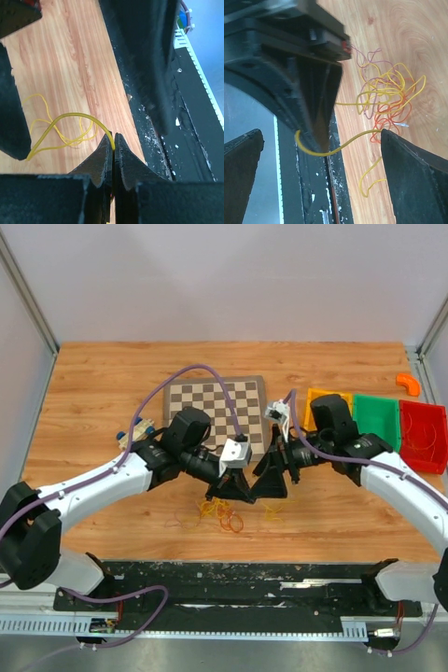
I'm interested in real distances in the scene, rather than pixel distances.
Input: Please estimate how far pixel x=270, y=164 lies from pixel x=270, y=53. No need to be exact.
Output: 40 cm
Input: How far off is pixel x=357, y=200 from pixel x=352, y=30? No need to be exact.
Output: 32 cm
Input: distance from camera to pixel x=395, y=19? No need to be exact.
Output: 36 cm
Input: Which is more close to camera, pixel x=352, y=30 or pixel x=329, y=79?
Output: pixel x=329, y=79
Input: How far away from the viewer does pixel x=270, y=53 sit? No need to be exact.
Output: 10 cm
